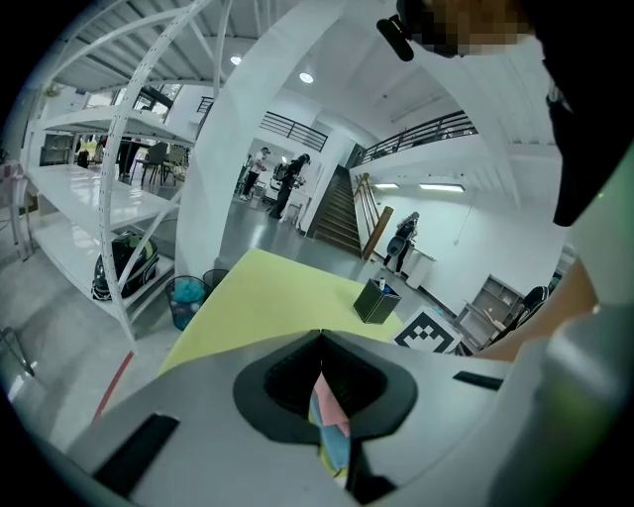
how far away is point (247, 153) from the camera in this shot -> approx. 78.3 centimetres
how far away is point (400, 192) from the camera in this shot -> approx. 413.5 centimetres
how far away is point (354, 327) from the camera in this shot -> approx. 39.1 centimetres
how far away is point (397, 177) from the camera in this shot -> approx. 387.2 centimetres
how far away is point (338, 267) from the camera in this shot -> approx. 213.6 centimetres
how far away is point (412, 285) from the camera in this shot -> approx. 288.2 centimetres
